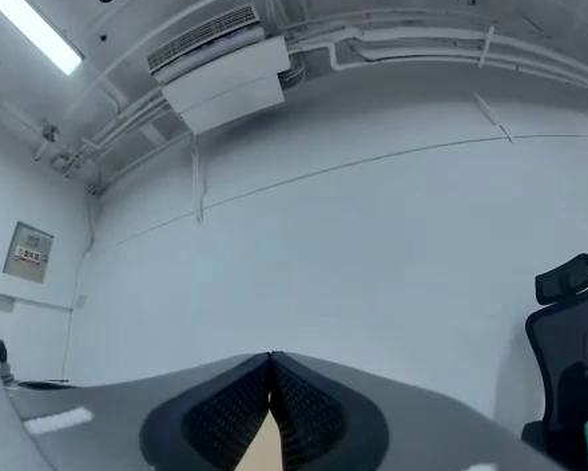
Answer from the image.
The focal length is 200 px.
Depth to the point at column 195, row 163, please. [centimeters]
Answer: 164.0 cm.
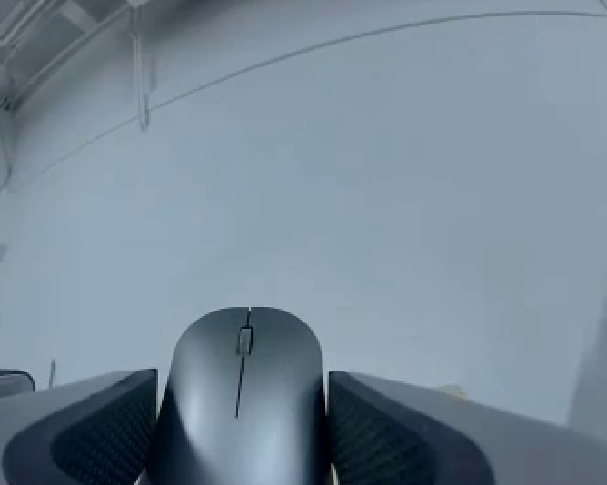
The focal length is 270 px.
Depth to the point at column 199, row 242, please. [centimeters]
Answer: 107.3 cm.
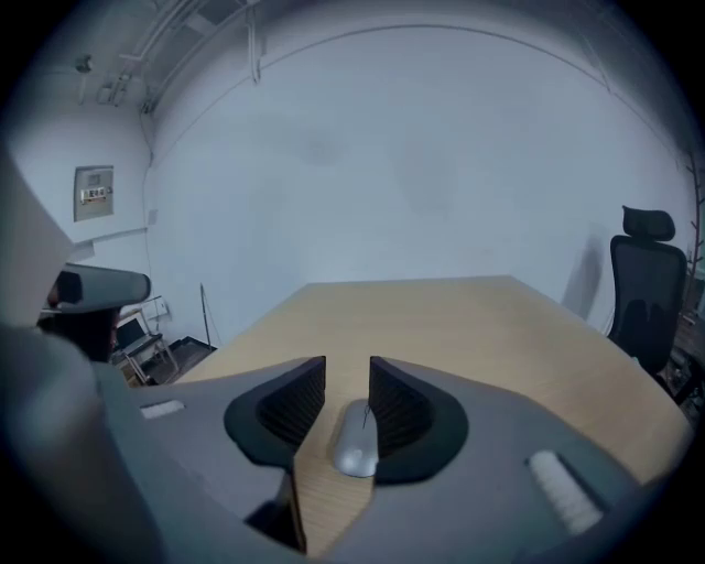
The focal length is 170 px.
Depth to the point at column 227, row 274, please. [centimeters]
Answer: 100.4 cm.
